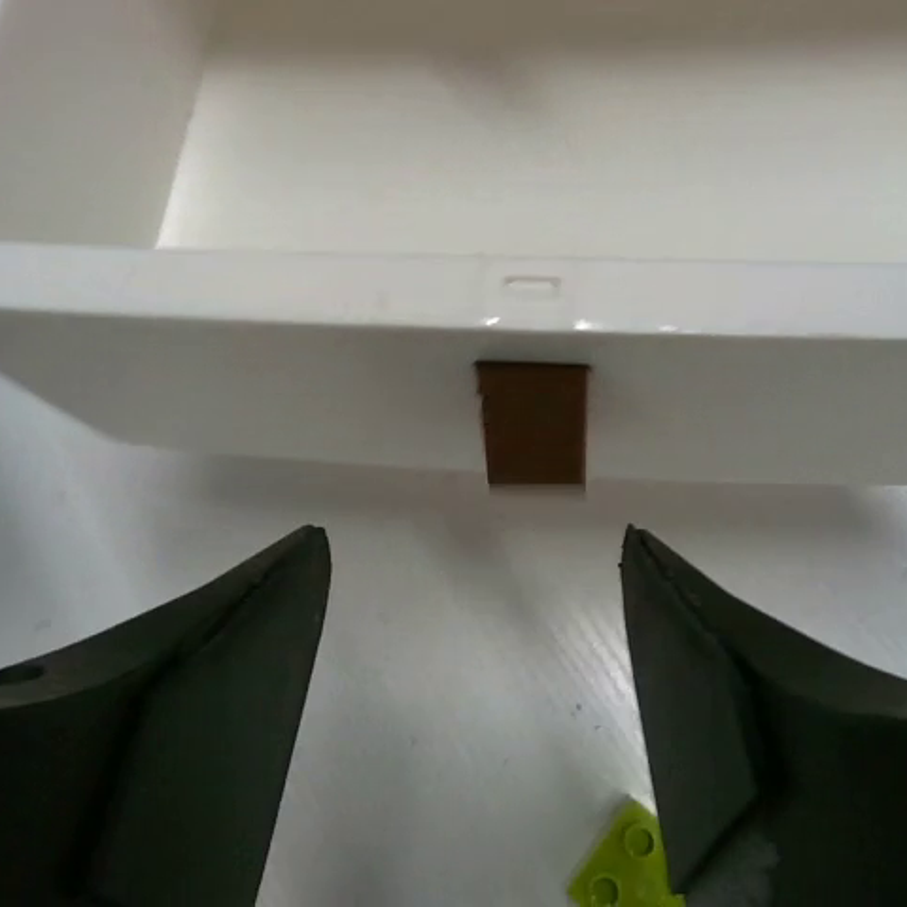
(1) Tell me the sideways offset of the single-stud yellow-green block relative to the end effector. (Unit: centimetres) Leave out the unit. Positive means right.
Solution: +3.9
(2) How far from the camera would you say the single-stud yellow-green block is in centimetres? Leave out the unit.
Solution: 20.1
